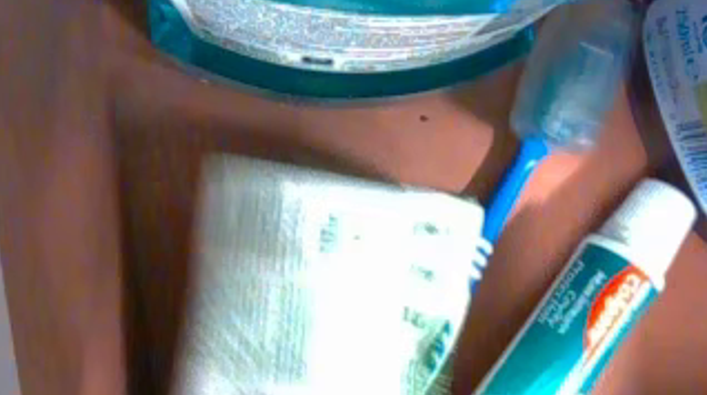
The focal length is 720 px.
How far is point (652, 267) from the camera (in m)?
0.169
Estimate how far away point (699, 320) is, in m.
0.195
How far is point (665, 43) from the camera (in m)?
0.157
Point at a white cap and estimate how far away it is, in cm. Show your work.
Position in the image: (650, 223)
Edge pixels: (624, 199), (678, 245)
Span in the image = √((678 − 624)² + (245 − 199)²) = 71 px
Actual span ≈ 1.7 cm
Distance = focal length × actual span / span in the image = 720 × 1.7 / 71 = 17.2 cm
